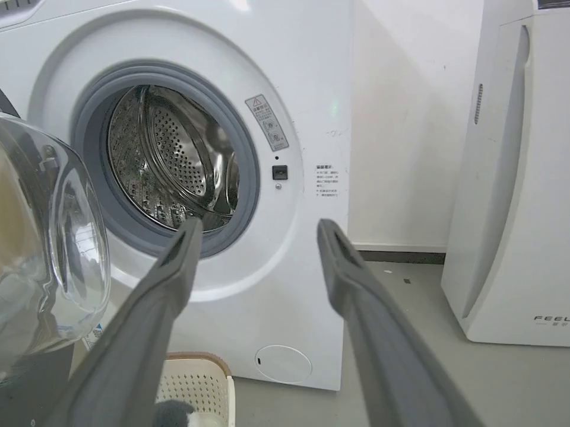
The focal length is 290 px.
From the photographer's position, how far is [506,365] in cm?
65.9

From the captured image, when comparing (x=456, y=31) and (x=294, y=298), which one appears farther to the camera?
(x=456, y=31)

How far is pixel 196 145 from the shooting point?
2.666 feet

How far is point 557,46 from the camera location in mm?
451

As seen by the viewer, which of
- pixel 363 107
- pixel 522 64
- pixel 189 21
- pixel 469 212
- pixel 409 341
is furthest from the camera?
pixel 363 107

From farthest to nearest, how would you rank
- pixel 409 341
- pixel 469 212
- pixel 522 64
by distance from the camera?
1. pixel 469 212
2. pixel 522 64
3. pixel 409 341

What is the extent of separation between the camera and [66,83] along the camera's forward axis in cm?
41.3

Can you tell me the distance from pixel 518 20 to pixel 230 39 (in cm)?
46.6

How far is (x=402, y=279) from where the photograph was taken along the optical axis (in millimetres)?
945

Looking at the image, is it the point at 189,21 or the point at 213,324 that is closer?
the point at 189,21

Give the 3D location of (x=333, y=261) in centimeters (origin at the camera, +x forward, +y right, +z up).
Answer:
(8.9, 1.4, -1.4)

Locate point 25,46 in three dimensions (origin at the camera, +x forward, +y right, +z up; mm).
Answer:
(380, -384, 249)

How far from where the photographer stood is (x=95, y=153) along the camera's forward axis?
0.490m

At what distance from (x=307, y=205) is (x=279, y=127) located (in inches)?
4.57

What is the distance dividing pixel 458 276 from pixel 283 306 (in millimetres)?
484

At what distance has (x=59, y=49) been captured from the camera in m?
0.380

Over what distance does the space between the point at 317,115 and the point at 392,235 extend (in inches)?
27.56

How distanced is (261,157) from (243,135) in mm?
41

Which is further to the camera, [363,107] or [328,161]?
[363,107]

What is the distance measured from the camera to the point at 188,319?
1.830 ft

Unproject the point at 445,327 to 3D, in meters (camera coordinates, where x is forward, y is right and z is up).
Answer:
(0.765, 0.397, -0.285)

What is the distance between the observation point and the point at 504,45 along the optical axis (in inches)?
20.58

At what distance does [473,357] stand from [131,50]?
2.910 ft
